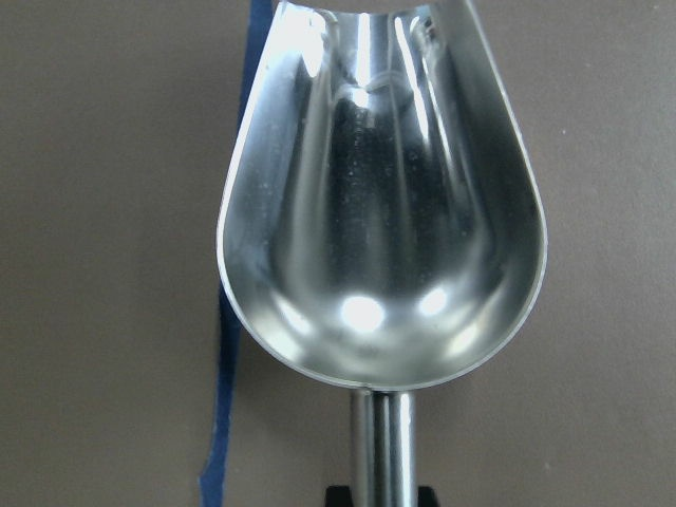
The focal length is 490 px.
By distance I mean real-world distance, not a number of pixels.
Going straight from the spot at pixel x=208, y=447 to the spot at pixel x=99, y=51 covers 16 cm.
The spot at pixel x=278, y=30 and the spot at pixel x=627, y=99 sit about 14 cm from each other.
The spot at pixel x=99, y=51 sits 20 cm from the camera.
The spot at pixel x=638, y=226 and the spot at pixel x=517, y=458 sit about 10 cm from each other.
The distance from the camera to the spot at pixel x=36, y=252 is 19 cm.
From the lens, the spot at pixel x=278, y=30 is about 19 cm away.
The distance between the lens and the spot at pixel x=627, y=99 is 20 cm.
The spot at pixel x=208, y=447 lies at roughly 18 cm from the camera.
